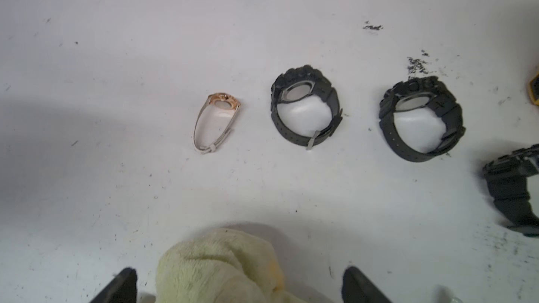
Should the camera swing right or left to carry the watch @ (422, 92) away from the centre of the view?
left

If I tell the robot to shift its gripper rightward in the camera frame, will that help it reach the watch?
yes

